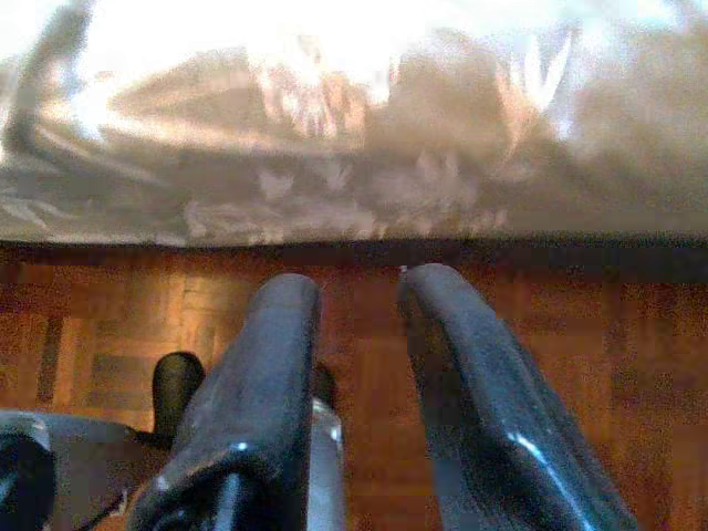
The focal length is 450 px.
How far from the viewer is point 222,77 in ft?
0.851

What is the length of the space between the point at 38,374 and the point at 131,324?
0.510 feet

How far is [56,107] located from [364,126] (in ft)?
0.612

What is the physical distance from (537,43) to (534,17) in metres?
0.013

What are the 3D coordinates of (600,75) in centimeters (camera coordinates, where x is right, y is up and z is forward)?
(14.5, 10.5, 25.5)

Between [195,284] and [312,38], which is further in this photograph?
[195,284]

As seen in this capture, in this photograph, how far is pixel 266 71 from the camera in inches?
10.09

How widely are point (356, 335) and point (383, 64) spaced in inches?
18.19

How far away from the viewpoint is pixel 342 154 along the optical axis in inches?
11.77

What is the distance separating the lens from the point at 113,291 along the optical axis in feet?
2.174

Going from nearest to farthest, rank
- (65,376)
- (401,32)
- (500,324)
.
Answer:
(500,324), (401,32), (65,376)

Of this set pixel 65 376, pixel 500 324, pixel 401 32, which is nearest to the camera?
pixel 500 324

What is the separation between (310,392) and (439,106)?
0.239 meters

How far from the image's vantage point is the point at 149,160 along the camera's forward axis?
30.4 centimetres

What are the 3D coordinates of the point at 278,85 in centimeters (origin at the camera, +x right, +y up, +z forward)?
(-4.2, 10.1, 26.1)

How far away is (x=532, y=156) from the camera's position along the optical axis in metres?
0.294

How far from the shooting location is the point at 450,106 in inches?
10.59

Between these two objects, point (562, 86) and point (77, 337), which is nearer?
point (562, 86)

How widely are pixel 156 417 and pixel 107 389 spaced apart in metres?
0.100

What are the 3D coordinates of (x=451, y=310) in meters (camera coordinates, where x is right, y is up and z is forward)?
(0.018, -0.009, 0.077)

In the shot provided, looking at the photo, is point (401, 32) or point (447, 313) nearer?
point (447, 313)

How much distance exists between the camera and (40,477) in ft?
0.986

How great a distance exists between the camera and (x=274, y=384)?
0.061 meters
